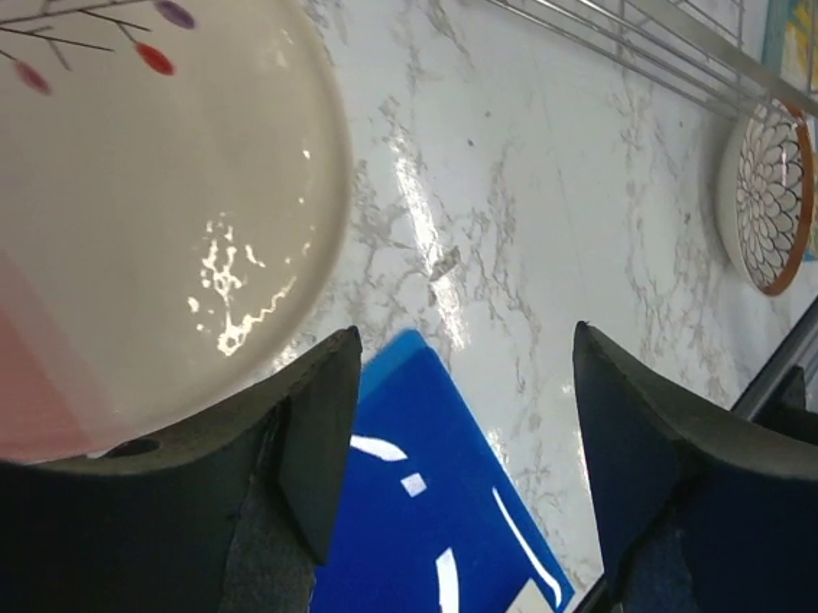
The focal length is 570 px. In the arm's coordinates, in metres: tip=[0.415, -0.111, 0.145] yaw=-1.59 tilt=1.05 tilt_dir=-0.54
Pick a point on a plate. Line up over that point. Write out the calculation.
Plate: pixel (175, 165)
Going straight down, the gripper lands at: (270, 304)
Error right in the image ≈ -0.039 m
Error up in the image ≈ 0.058 m
Image right, in the arm's axes = (cos(yaw), sin(yaw)) = (cos(-1.59), sin(-1.59)) = (-0.019, -1.000)
Image up, in the arm's axes = (-sin(yaw), cos(yaw)) = (1.000, -0.019)
Move = error right × image right + error up × image up = -0.039 × (-0.019, -1.000) + 0.058 × (1.000, -0.019) = (0.059, 0.038) m
Target = tip + move = (0.415, -0.111) + (0.059, 0.038) = (0.474, -0.073) m
Length of the move = √(0.059² + 0.038²) = 0.070 m
Lined up before the move (within 0.02 m)? 0.070 ≥ 0.02, so no
